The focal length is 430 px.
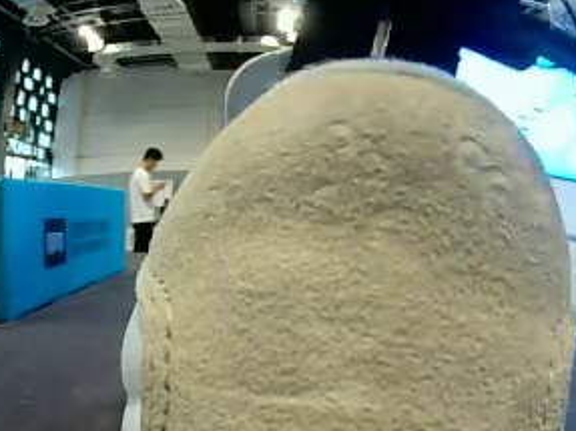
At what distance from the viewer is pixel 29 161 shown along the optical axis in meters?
5.970

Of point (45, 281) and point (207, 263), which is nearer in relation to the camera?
point (207, 263)

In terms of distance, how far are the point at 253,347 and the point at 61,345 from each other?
306mm

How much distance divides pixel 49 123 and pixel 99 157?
1.239 m

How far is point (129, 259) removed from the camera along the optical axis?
827 millimetres

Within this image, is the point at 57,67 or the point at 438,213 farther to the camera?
the point at 57,67

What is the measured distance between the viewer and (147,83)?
6.496 m

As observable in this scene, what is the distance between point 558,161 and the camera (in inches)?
67.80

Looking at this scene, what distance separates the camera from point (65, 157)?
247.43 inches

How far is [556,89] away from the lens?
68.04 inches

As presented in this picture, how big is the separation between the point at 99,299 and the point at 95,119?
6.831 metres

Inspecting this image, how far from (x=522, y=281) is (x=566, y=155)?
2113 mm

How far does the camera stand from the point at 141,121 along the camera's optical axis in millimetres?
6461

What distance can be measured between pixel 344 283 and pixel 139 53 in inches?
285.40

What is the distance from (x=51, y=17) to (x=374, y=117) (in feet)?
23.282

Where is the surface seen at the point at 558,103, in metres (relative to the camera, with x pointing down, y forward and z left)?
(-0.635, 1.724, -1.265)

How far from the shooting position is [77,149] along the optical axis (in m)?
6.323

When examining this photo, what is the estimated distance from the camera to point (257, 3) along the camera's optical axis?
569.1 cm

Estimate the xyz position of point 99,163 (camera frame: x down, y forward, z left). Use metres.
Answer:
(-0.975, 6.341, 2.984)

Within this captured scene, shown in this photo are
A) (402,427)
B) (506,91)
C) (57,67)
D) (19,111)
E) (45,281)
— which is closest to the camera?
(402,427)

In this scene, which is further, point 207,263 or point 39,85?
point 39,85

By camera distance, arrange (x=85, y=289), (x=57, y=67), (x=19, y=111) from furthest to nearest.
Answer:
(x=57, y=67) > (x=19, y=111) > (x=85, y=289)

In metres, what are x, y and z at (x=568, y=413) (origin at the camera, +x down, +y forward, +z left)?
(0.111, 0.195, -0.172)
